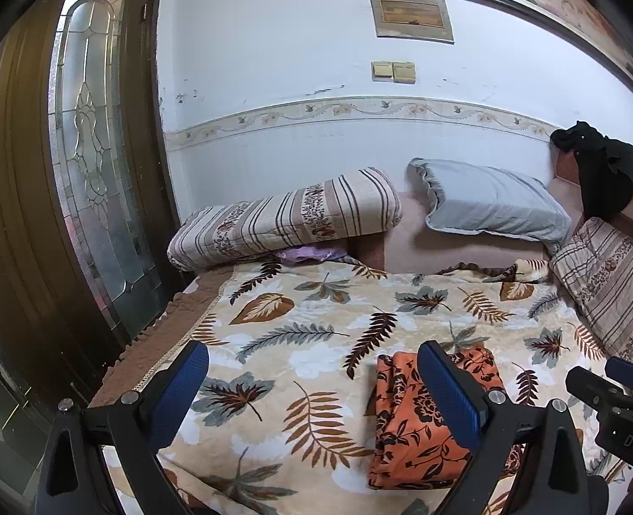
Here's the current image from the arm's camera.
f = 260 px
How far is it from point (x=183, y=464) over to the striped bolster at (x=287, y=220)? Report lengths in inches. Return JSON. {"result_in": 24.0}
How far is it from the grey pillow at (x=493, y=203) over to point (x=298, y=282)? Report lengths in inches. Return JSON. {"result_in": 25.2}
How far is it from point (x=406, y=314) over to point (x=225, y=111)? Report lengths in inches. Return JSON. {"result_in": 42.8}
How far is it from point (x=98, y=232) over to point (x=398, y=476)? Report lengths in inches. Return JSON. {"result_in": 42.9}
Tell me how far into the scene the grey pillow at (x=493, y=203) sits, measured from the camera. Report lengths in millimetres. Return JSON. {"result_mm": 628}
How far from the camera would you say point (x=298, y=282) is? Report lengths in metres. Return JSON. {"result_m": 0.752}
